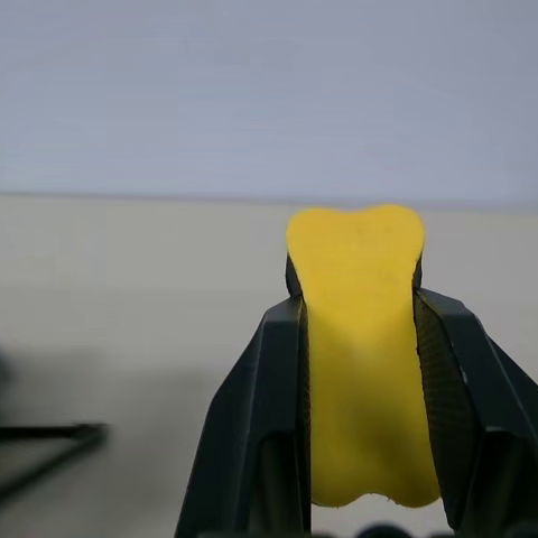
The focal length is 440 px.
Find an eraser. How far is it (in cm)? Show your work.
Location: (363, 359)
Opposite edges: (354, 211), (370, 494)
Size in the image = sqrt((370 - 354)^2 + (494 - 211)^2) = 283 px
True size: about 6.0 cm
Depth = focal length * true size / size in the image = 440 * 6.0 / 283 = 9.3 cm
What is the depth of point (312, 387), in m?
0.09
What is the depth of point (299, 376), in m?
0.07
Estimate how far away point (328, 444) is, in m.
0.08
